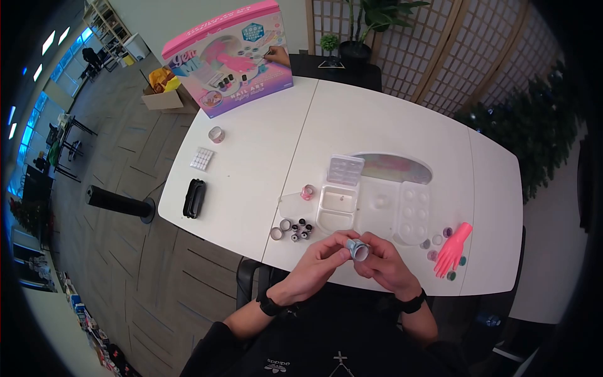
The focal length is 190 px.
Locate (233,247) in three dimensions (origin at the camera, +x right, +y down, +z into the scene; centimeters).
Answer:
(-17.5, 16.8, 47.5)

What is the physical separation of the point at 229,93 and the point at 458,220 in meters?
0.81

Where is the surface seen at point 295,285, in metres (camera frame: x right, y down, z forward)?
(-0.005, 0.161, 0.276)

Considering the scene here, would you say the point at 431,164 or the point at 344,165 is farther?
the point at 431,164

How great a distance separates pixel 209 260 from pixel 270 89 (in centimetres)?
123.0

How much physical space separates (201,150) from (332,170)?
412 mm

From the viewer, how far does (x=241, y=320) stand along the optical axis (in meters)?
0.31

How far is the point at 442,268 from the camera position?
0.39m

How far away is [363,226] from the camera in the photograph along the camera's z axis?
43.1 centimetres

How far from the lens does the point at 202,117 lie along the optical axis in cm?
60.4

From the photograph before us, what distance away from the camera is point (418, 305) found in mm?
271

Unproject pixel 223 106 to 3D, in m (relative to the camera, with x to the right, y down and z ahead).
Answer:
(-0.250, -0.259, 0.570)

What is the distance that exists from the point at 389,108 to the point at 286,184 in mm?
410

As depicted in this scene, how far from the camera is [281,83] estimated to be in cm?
57.2

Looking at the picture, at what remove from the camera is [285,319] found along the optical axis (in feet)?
1.07

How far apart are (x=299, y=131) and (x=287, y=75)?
19.8 centimetres

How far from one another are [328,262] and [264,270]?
1.566ft

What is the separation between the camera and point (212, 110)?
1.854 feet

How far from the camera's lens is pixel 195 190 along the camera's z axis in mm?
521
